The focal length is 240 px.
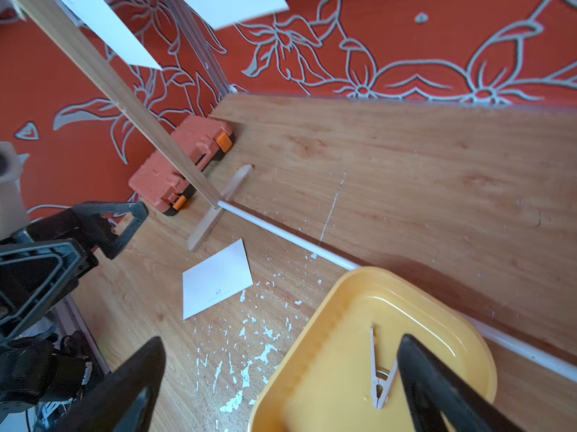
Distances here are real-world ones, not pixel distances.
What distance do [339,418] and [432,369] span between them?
0.922 feet

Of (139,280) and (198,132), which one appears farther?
(198,132)

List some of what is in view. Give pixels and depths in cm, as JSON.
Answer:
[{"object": "white postcard", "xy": [217, 284], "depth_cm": 45.2}, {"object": "orange case", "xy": [159, 178], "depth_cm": 60.1}, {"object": "wooden table", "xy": [431, 168], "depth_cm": 41.9}, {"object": "yellow tray", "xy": [337, 329], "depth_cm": 33.8}]

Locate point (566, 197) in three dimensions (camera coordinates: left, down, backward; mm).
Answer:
(-366, -22, -328)

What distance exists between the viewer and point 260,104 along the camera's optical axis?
71.8 centimetres

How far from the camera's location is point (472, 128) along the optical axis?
0.429 metres

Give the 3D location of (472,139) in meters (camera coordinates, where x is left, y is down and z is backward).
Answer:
(-0.313, -0.122, -0.419)

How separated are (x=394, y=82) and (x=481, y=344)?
0.490m

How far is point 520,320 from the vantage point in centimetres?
28.4

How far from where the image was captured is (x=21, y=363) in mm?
348

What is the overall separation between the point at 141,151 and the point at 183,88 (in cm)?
22.8

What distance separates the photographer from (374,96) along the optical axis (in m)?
0.582

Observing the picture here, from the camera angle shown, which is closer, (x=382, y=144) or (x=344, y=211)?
(x=344, y=211)

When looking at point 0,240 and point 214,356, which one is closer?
point 0,240

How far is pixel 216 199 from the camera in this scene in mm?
526

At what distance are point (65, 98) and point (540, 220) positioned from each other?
92.3 cm

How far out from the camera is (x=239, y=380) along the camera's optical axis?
1.167 feet

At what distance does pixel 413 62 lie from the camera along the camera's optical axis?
483mm
